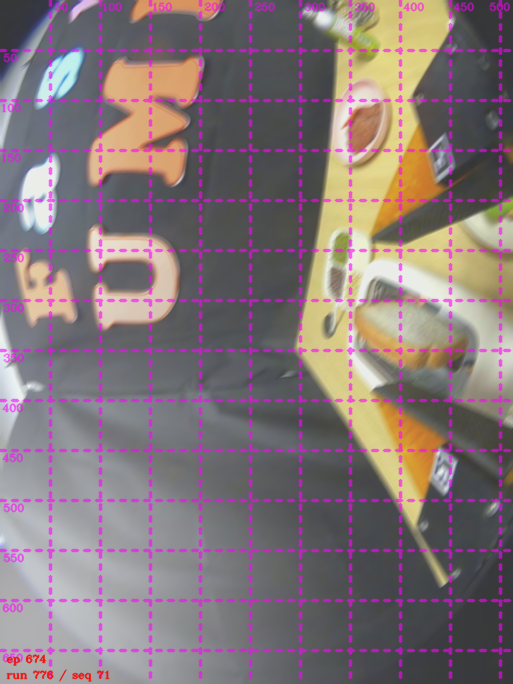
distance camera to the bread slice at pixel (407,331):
13.8 centimetres
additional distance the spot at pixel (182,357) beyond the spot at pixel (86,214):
38.0 centimetres
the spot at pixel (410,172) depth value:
8.2 centimetres
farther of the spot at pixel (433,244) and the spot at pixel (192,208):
The spot at pixel (192,208)
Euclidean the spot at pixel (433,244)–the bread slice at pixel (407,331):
26.7 centimetres
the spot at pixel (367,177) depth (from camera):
42.2 centimetres
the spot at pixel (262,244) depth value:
77.0 centimetres
